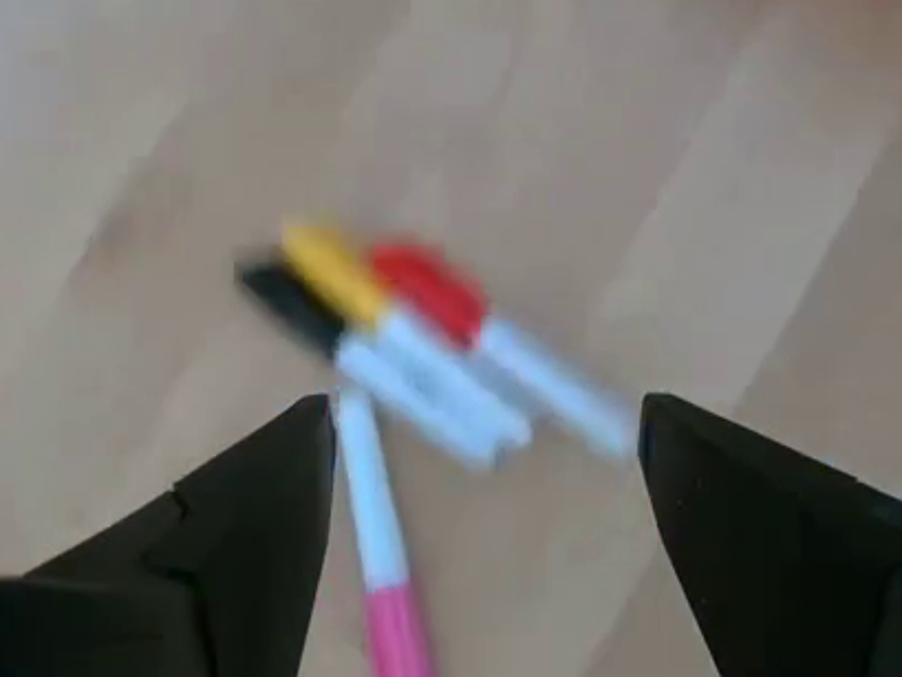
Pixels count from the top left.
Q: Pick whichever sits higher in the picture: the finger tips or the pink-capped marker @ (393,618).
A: the finger tips
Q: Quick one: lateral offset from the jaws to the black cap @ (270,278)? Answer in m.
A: left 0.052 m
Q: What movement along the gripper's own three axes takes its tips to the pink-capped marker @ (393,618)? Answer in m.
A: left 0.016 m, down 0.091 m, forward 0.054 m
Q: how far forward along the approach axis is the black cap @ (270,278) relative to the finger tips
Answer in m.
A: 0.096 m
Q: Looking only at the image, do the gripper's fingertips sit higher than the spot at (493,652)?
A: yes
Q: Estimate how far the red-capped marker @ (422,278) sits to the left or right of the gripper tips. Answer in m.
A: left 0.009 m
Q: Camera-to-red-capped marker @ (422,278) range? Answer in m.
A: 0.199 m
